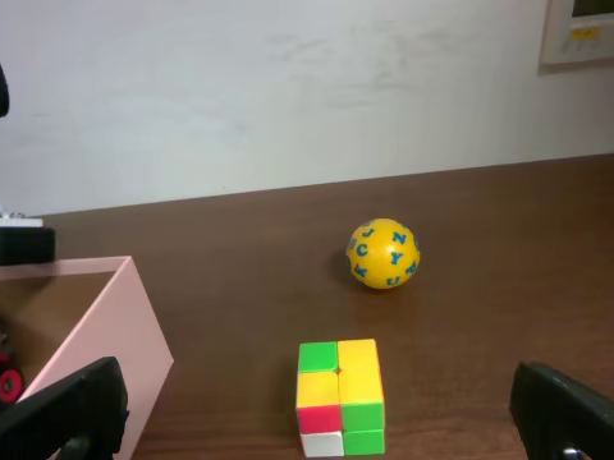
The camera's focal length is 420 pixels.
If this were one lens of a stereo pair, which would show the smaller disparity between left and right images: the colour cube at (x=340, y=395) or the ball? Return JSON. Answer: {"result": "the ball"}
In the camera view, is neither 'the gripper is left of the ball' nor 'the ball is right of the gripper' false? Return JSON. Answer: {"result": "yes"}
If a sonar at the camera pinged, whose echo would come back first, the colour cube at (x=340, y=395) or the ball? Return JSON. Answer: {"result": "the colour cube"}
